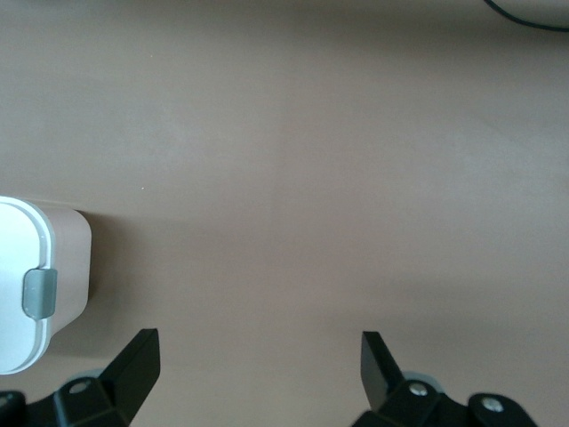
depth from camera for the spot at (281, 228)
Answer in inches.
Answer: It's roughly 22.9 in from the lens.
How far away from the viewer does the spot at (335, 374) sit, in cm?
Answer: Around 59.6 cm.
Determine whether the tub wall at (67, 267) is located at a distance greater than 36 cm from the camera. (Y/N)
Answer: Y
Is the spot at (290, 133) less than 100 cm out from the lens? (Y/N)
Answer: Y
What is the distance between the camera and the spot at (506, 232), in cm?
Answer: Somewhere near 57.3 cm.
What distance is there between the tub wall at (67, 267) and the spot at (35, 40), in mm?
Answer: Around 387 mm, point to point.
